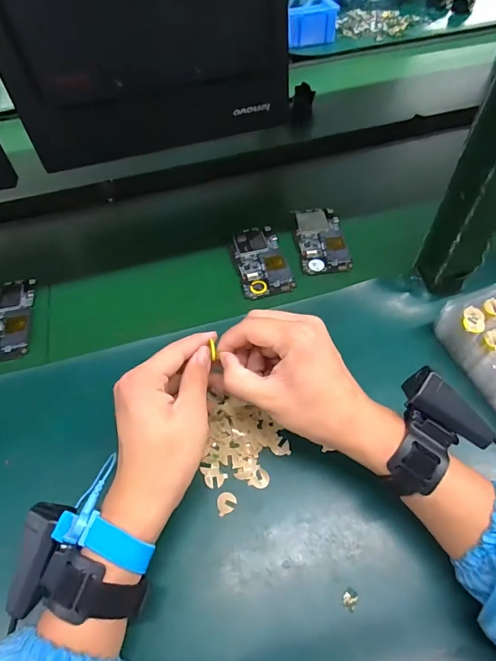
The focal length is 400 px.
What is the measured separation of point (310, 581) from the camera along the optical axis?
32.2 cm

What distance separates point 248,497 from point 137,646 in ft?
0.443

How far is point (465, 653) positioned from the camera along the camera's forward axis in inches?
11.66

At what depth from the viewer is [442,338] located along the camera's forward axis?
426mm

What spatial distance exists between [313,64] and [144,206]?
1.934 feet

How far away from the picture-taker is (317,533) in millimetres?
341

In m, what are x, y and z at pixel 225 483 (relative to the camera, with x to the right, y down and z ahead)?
(-0.021, 0.141, 0.365)

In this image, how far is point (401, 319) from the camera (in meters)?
0.456

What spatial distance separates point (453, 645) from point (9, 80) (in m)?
0.722

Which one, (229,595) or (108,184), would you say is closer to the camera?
(229,595)

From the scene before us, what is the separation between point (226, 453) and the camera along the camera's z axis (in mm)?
378

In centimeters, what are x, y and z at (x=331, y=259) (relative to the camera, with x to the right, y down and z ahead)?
(11.0, -9.4, 52.3)

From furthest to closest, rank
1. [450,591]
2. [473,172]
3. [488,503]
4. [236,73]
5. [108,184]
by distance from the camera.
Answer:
[108,184] → [236,73] → [473,172] → [450,591] → [488,503]

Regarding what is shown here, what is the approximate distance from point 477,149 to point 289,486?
1.111ft

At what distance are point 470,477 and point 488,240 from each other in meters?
0.239

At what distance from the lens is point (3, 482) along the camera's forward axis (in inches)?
14.91

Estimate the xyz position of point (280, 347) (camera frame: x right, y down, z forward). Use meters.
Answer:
(0.025, 0.013, 0.306)

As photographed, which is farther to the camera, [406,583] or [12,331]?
[12,331]

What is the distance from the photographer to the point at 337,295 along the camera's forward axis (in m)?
0.474

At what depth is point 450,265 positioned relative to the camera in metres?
0.426

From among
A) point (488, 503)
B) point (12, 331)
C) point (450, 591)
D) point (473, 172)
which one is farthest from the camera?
point (12, 331)

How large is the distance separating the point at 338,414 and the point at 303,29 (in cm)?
98.8

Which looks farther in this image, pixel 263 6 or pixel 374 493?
pixel 263 6
